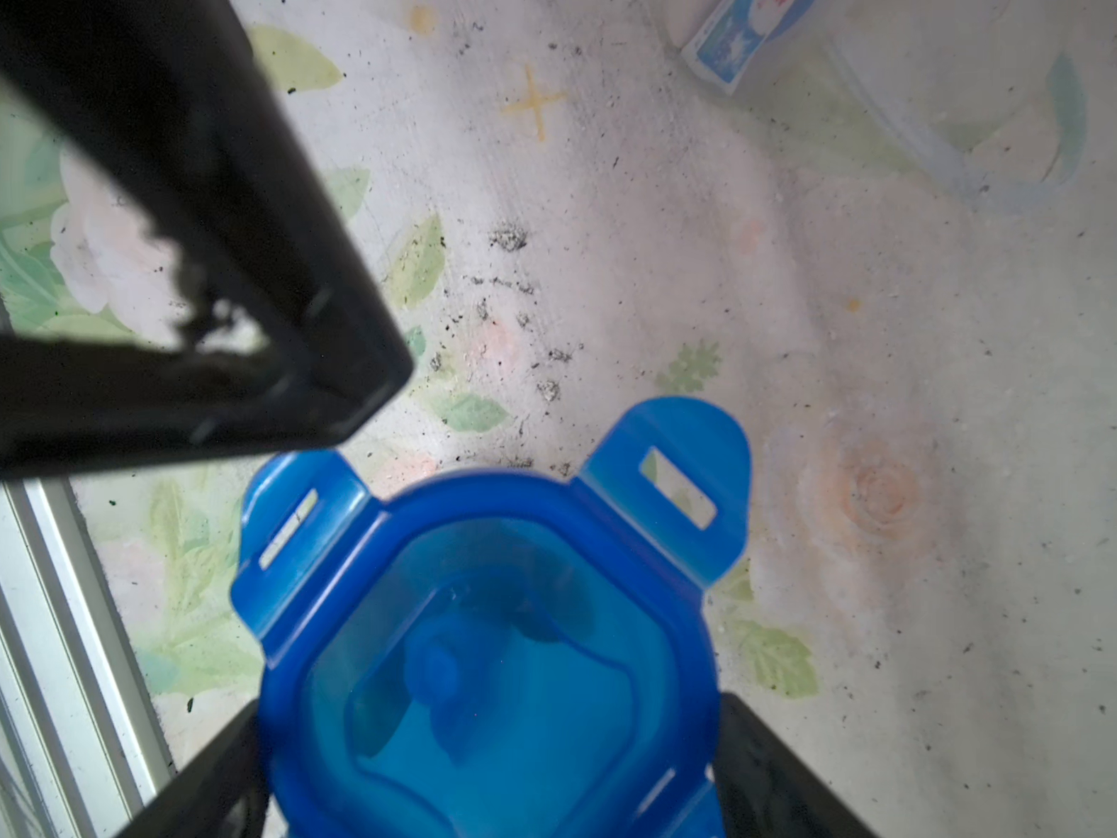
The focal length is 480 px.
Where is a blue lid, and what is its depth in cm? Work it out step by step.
Pixel: (489, 689)
Endpoints: (247, 624), (703, 624)
Size in the image = 703 - 247 = 456 px
Actual size ≈ 8.2 cm
Distance = focal length * actual size / size in the image = 480 * 8.2 / 456 = 8.6 cm
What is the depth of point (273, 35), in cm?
22.5
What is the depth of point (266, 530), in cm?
9.0
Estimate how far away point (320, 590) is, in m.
0.084
